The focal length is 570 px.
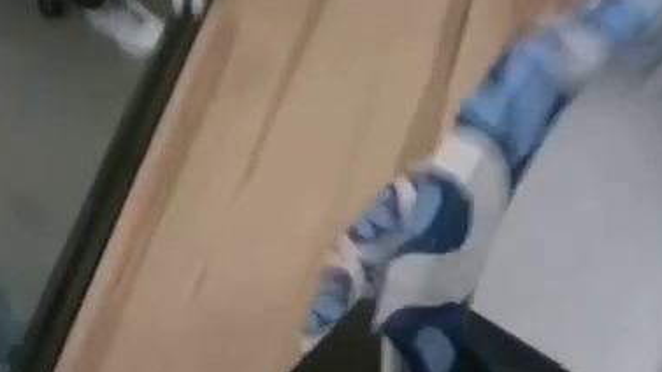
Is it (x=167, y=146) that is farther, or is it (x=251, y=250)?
(x=167, y=146)

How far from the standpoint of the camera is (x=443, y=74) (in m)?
0.28

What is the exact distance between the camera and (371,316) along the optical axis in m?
0.09

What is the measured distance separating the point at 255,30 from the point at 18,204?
1176mm

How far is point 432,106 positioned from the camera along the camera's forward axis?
0.28 meters

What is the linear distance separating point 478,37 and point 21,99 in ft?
4.53

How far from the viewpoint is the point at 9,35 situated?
1.48 m

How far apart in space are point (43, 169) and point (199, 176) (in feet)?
3.88

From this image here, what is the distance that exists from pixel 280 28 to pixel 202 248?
126 millimetres

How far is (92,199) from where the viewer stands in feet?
0.93

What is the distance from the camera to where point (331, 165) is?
10.76 inches

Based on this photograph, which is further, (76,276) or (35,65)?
(35,65)

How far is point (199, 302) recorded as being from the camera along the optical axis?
0.26 m

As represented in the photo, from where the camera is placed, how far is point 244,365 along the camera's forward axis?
0.24m

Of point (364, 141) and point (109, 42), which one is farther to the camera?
point (109, 42)

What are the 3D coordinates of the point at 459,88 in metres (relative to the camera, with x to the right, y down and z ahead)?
(0.063, -0.047, 0.280)

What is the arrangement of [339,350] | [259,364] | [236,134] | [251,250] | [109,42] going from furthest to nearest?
[109,42], [236,134], [251,250], [259,364], [339,350]

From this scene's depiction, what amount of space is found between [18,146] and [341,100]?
1.28 meters

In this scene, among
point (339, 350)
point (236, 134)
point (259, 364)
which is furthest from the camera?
point (236, 134)

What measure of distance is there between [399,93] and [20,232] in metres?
1.21

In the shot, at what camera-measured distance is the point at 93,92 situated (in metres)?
1.37

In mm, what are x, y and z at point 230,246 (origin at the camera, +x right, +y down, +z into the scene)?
(-46, 28, 263)

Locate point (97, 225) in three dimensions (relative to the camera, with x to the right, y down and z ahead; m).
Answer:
(-0.112, 0.019, 0.277)
